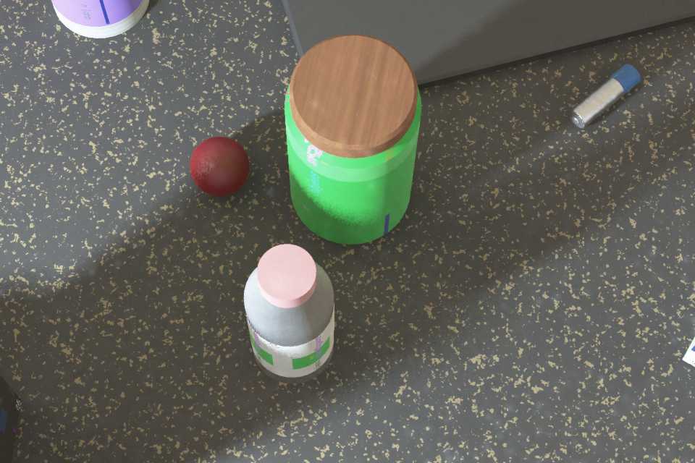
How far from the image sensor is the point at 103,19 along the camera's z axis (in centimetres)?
89.5

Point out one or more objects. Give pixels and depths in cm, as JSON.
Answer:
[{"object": "ball", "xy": [219, 166], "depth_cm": 84.9}, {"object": "battery", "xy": [604, 95], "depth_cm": 89.0}]

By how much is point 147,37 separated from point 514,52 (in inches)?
9.22

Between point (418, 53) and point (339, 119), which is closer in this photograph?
point (339, 119)

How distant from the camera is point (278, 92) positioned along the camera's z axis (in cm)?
90.5

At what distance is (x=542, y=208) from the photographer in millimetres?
879

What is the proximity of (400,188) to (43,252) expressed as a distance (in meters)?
0.223

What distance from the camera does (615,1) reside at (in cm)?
91.6

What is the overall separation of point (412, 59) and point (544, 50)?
8.4cm

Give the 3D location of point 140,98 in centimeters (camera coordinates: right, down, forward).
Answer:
(-13.1, -8.4, 90.2)

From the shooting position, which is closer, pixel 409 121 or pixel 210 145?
pixel 409 121

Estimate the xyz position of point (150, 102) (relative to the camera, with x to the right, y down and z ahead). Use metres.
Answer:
(-0.124, -0.081, 0.901)

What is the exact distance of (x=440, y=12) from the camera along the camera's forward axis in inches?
35.92

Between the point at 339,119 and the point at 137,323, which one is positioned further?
the point at 137,323

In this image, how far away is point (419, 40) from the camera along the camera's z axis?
2.970ft

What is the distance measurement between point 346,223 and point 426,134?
0.326ft

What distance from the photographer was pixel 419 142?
894 mm

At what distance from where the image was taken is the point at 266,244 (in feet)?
2.849
